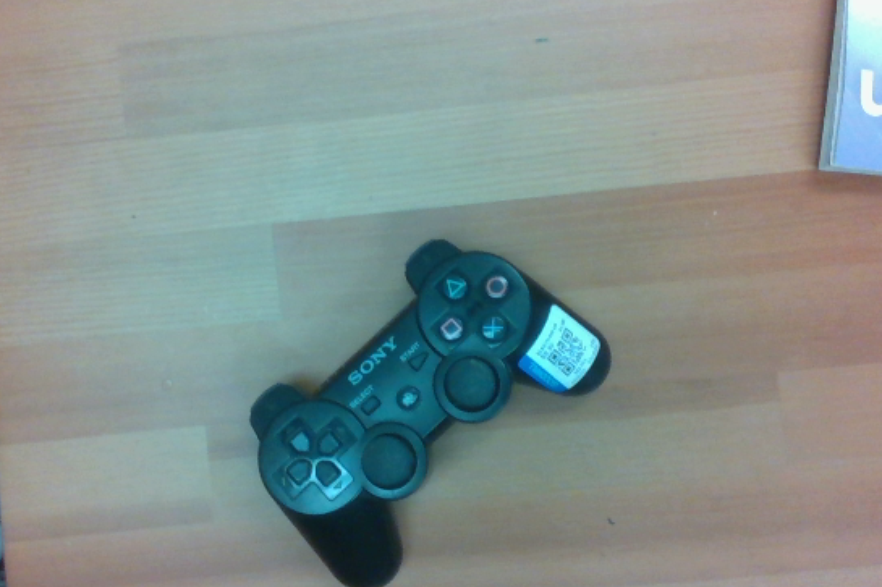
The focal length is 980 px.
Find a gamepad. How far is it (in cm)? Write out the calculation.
Position in the image: (343, 451)
Opposite edges: (291, 520), (540, 286)
Apparent span = √((540 - 291)² + (520 - 286)²) = 342 px
Real span ≈ 13.7 cm
Depth = focal length × real span / apparent span = 980 × 13.7 / 342 = 39.3 cm
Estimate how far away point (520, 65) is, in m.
0.432
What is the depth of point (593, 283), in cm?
42.7
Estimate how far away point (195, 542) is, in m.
0.432
